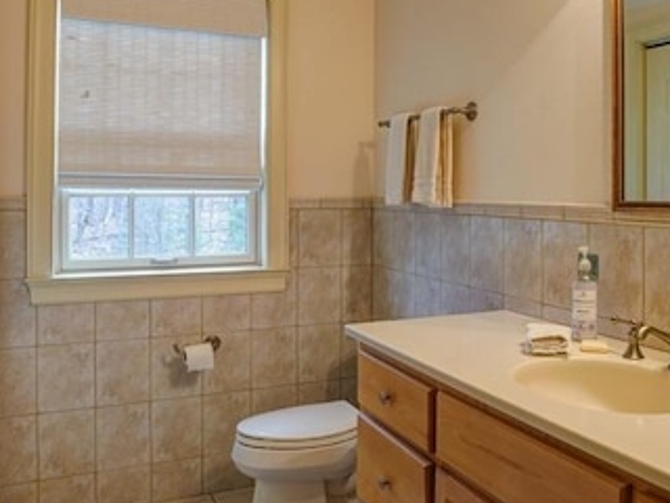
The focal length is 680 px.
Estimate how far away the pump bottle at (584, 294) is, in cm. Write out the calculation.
Opposite edges: (584, 245), (583, 341)
Actual size ≈ 25.0 cm
Apparent size = √((584 - 583)² + (341 - 245)²) = 96 px
Distance = focal length × actual size / apparent size = 680 × 25.0 / 96 = 177.1 cm
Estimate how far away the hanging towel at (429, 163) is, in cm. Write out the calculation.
Opposite edges: (432, 107), (431, 207)
Actual size ≈ 36.3 cm
Apparent size = √((432 - 431)² + (207 - 107)²) = 100 px
Distance = focal length × actual size / apparent size = 680 × 36.3 / 100 = 246.8 cm
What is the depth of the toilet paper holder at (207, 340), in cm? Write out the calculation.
Opposite edges: (174, 352), (222, 342)
Actual size ≈ 20.1 cm
Apparent size = √((222 - 174)² + (352 - 342)²) = 49 px
Distance = focal length × actual size / apparent size = 680 × 20.1 / 49 = 278.9 cm
